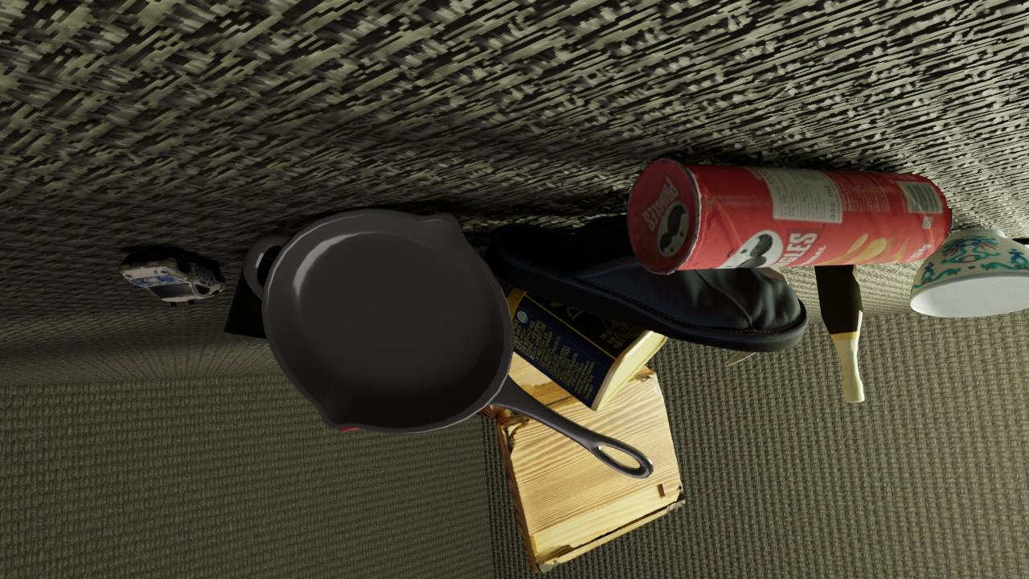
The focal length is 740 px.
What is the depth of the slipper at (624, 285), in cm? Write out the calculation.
Opposite edges: (493, 232), (805, 328)
Physical size parallel to the image plane ≈ 25.2 cm
Size in the image = √((805 - 493)² + (328 - 232)²) = 326 px
Distance = focal length · physical size / size in the image = 740 · 25.2 / 326 = 57.2 cm
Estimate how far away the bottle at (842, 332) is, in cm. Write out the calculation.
Opposite edges: (835, 266), (854, 402)
Physical size parallel to the image plane ≈ 16.1 cm
Size in the image = √((854 - 835)² + (402 - 266)²) = 137 px
Distance = focal length · physical size / size in the image = 740 · 16.1 / 137 = 87.0 cm
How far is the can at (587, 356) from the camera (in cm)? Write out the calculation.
Opposite edges: (508, 292), (666, 342)
Physical size parallel to the image plane ≈ 14.1 cm
Size in the image = √((666 - 508)² + (342 - 292)²) = 166 px
Distance = focal length · physical size / size in the image = 740 · 14.1 / 166 = 62.9 cm
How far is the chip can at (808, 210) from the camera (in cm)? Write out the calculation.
Opposite edges: (625, 216), (952, 216)
Physical size parallel to the image plane ≈ 22.5 cm
Size in the image = 952 - 625 = 327 px
Distance = focal length · physical size / size in the image = 740 · 22.5 / 327 = 50.9 cm
